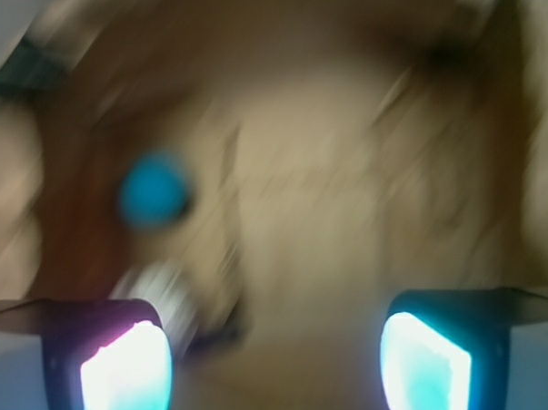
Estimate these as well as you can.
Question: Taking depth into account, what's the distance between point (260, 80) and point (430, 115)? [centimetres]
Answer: 12.5 cm

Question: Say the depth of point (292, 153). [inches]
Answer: 8.7 in

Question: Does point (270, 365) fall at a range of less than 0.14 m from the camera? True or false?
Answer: false

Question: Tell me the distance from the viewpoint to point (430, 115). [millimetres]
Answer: 211 mm

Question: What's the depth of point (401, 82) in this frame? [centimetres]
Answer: 21.8 cm

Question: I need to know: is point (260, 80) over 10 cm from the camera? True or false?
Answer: true

